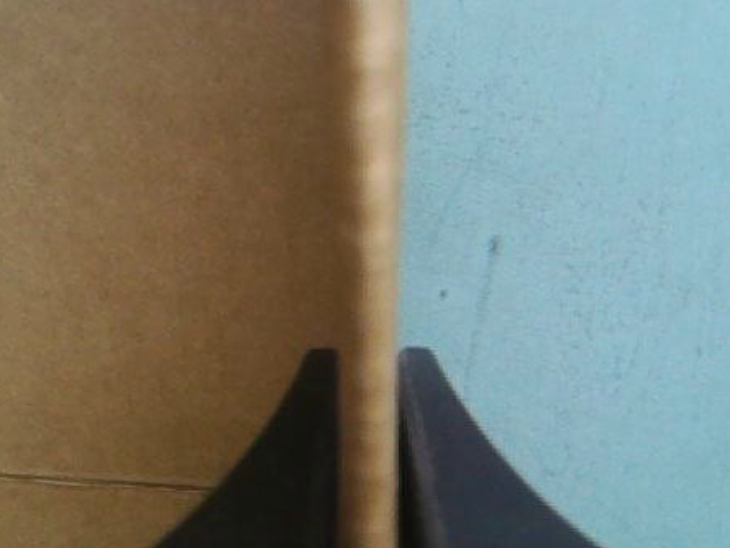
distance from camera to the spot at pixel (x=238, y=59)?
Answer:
around 0.151 m
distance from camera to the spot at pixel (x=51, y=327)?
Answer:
around 0.171 m
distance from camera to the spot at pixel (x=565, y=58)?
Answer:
around 0.443 m
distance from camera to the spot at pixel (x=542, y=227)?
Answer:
around 0.422 m
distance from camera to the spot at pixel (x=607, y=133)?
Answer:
around 0.434 m
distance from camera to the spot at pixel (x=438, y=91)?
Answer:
around 0.438 m
